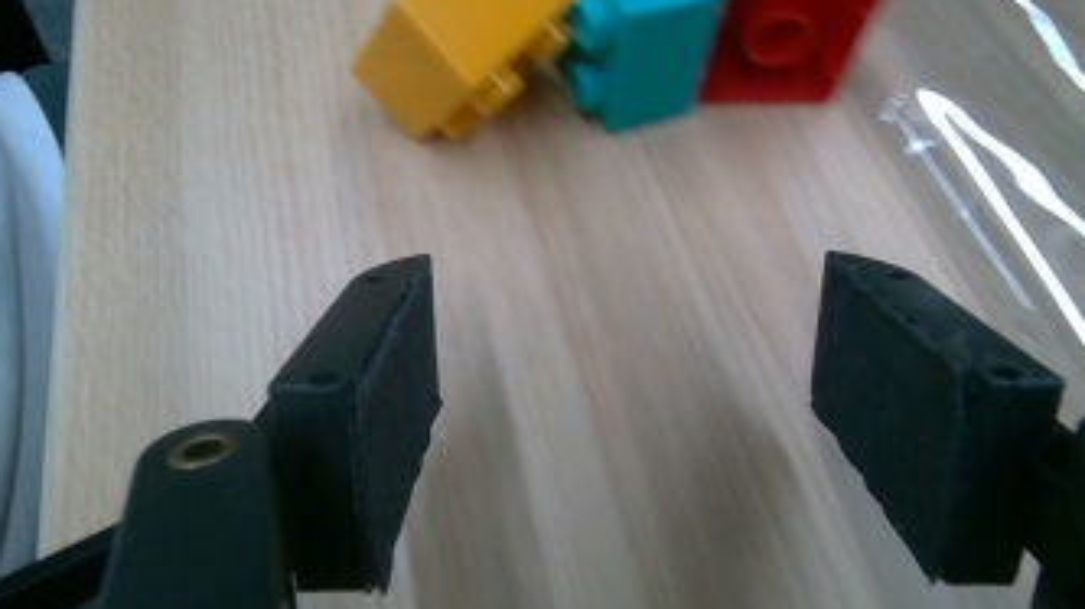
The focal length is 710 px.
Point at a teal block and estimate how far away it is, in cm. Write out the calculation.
Location: (646, 14)
Edge pixels: (572, 12), (721, 4)
Size in pixels = sqrt((721 - 572)**2 + (12 - 4)**2) = 149 px
Real size ~ 2.6 cm
Depth = focal length * real size / size in pixels = 710 * 2.6 / 149 = 12.4 cm
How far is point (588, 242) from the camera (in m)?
0.133
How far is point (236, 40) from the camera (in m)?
0.155
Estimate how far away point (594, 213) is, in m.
0.136
